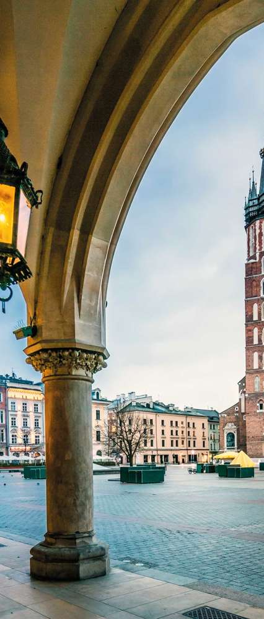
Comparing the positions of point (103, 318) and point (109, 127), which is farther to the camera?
point (103, 318)

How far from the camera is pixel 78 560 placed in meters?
6.21

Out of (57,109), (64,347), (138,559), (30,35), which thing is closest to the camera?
(30,35)

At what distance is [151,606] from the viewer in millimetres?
5270

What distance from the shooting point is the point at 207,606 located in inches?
212

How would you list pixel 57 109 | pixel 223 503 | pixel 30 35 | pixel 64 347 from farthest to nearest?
pixel 223 503 > pixel 64 347 > pixel 57 109 > pixel 30 35

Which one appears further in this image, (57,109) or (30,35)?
(57,109)

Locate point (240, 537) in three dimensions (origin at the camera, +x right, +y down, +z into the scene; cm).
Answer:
(200, 422, 1004)

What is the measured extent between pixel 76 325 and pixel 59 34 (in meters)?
3.25

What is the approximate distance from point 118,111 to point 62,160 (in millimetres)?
1012

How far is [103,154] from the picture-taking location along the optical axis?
232 inches

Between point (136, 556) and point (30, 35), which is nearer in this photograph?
point (30, 35)

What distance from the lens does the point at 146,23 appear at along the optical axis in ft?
16.5

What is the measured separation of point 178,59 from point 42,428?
238 ft

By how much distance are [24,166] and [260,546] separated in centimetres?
809

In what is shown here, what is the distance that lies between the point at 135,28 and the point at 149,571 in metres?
6.33

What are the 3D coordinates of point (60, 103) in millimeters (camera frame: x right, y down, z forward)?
(-735, -2115, 5578)

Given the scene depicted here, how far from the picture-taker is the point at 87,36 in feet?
16.4

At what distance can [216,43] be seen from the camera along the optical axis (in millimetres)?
4945

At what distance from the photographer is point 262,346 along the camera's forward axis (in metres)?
57.2

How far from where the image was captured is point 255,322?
58312 millimetres

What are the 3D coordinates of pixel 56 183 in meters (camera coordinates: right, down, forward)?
(-0.89, -1.48, 6.40)

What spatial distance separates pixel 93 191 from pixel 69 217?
45 centimetres
